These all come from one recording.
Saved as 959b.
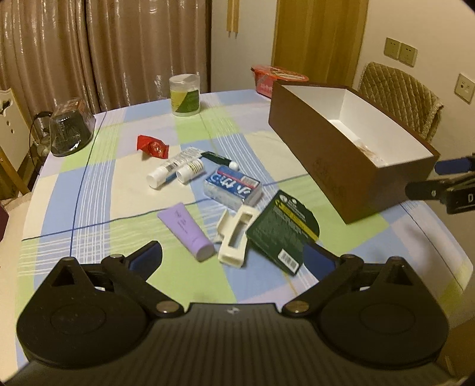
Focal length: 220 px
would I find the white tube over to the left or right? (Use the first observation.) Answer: Left.
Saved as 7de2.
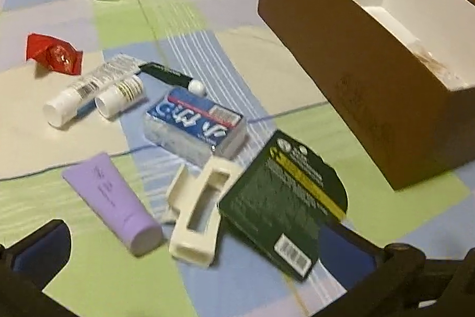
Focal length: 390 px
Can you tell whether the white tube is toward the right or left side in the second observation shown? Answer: Left.
